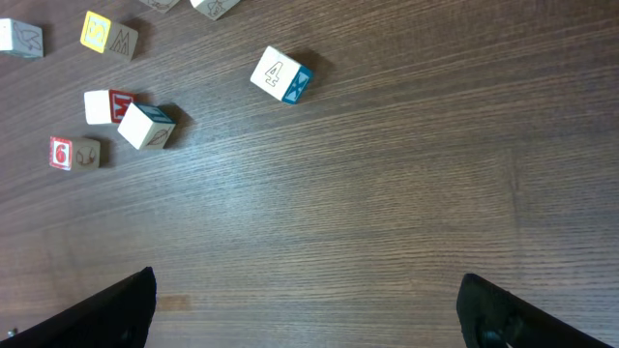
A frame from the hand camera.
[INFO] Image up/down needed from the gripper axis for the cube at (280, 76): up
[INFO] the block at (147, 126) forward distance from tips along the gripper's pointing direction: 18.8 cm
[INFO] end effector advance needed to reach the cube at (280, 76): 16.5 cm
